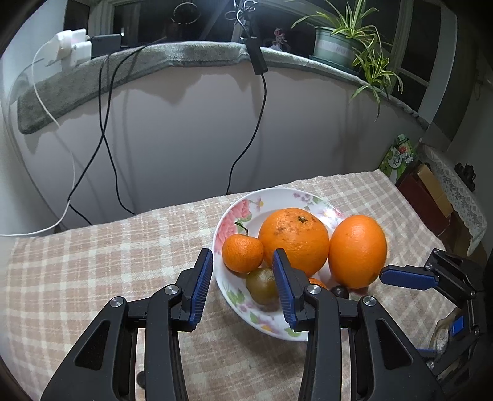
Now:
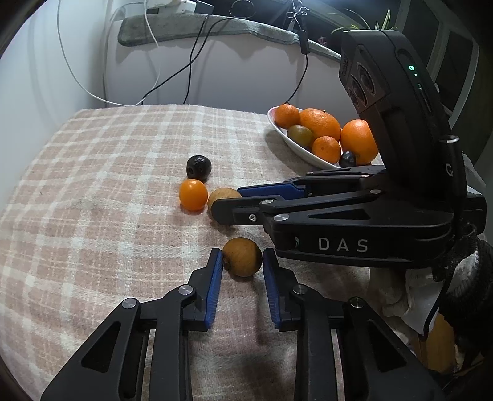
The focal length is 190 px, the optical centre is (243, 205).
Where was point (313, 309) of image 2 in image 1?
on the gripper
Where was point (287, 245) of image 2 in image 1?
moved
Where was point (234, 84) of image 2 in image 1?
[172, 141]
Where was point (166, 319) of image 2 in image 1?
on the gripper
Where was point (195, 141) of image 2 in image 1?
hidden
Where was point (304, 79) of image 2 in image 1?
[265, 106]
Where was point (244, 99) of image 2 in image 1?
[190, 155]
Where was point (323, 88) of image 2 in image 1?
[291, 112]
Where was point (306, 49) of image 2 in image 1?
[261, 66]
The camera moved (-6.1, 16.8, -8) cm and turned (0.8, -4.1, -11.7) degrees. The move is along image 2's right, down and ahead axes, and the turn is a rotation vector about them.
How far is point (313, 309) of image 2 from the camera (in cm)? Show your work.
In image 1: it moves with the camera, so can't triangulate
Depth ~ 6.4 cm
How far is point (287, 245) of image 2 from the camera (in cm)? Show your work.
In image 1: it moved, so can't triangulate
Depth ~ 7.9 cm
